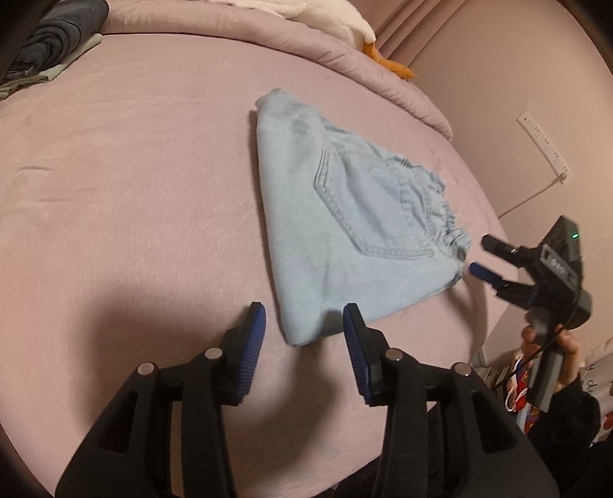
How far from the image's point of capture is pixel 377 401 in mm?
63

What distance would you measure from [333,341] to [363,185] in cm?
12.1

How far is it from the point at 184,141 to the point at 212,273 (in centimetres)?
11.1

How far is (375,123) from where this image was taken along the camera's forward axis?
378mm

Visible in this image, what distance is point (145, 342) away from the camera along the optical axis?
83 mm

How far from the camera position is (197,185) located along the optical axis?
0.453 feet

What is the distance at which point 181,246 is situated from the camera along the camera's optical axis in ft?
0.377

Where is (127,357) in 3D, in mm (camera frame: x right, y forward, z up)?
(-82, 75, -50)

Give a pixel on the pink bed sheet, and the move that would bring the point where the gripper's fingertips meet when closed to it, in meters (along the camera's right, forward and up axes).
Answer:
[134,191], offset (-0.107, -0.018, 0.070)

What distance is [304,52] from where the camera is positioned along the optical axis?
397mm

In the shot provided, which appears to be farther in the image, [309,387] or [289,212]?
[289,212]

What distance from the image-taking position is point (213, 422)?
45mm

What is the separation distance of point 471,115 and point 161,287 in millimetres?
1421

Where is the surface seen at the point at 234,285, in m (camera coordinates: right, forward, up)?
(-0.039, 0.121, -0.019)

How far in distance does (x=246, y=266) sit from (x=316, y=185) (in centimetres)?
7.4

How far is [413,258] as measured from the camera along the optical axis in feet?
0.593

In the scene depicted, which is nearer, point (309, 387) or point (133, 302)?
point (133, 302)

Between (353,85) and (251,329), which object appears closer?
(251,329)
